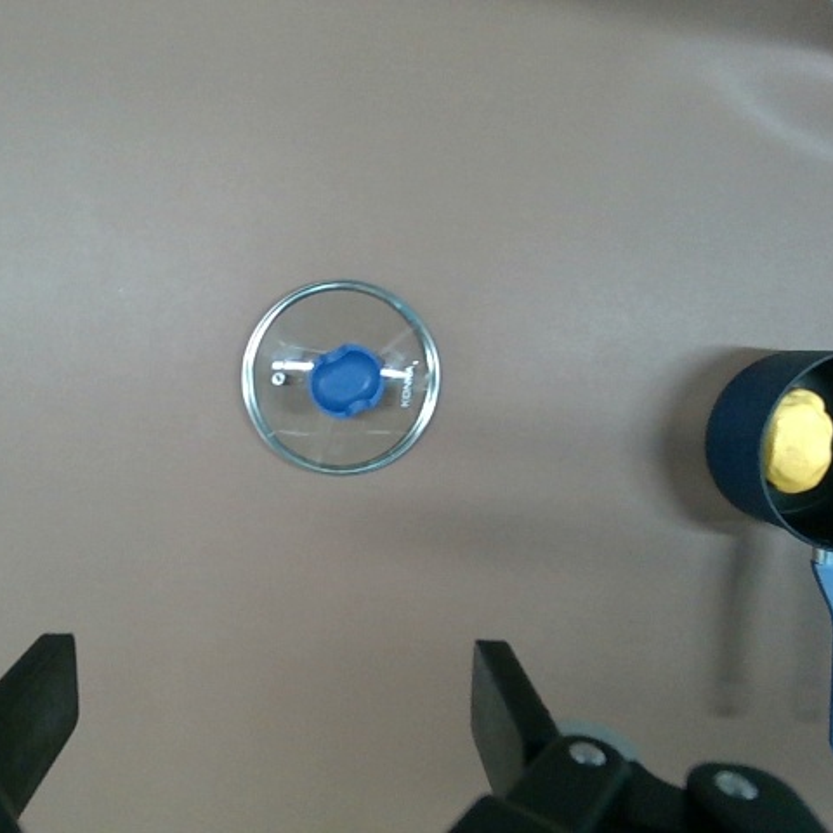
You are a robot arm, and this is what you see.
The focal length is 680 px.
| the blue knob left-right relation to gripper | right |
| fingertip advance needed to reach the blue knob (inches) | 15.3 |
